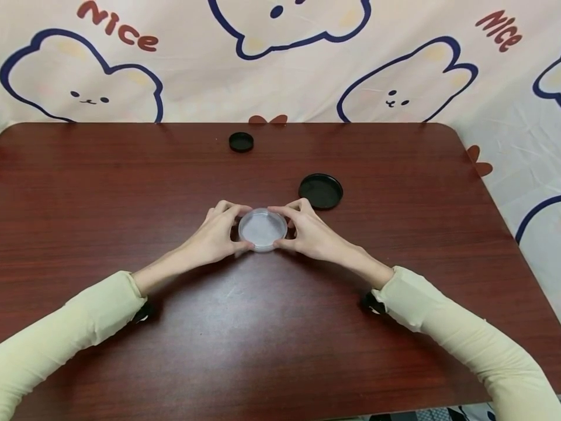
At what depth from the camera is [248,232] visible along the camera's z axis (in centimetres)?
49.4

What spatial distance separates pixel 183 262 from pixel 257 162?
0.989 ft

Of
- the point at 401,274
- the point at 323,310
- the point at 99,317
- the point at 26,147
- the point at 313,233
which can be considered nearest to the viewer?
the point at 99,317

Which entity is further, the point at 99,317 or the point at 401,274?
the point at 401,274

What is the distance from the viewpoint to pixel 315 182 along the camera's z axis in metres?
0.55

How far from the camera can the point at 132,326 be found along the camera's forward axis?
1.318ft

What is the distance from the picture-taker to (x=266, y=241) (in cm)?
49.8

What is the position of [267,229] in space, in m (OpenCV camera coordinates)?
(-0.024, 0.038, 0.511)

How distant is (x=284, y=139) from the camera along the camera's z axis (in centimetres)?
62.4

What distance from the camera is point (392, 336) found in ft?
1.46

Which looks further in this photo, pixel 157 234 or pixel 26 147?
pixel 26 147

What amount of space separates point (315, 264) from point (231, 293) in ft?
0.50

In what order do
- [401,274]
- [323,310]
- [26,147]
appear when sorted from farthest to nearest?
1. [26,147]
2. [323,310]
3. [401,274]

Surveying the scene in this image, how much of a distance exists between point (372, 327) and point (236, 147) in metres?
0.44

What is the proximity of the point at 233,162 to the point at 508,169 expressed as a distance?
0.55 m

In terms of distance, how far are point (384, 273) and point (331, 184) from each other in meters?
0.24

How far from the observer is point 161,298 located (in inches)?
16.77

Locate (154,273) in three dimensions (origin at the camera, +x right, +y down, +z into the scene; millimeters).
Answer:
(-155, 86, 335)

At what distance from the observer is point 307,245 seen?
40.6cm

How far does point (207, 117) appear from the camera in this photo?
604 millimetres

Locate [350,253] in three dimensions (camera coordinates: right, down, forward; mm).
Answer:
(94, 64, 381)

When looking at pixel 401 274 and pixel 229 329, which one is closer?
pixel 401 274

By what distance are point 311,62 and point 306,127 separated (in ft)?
0.52
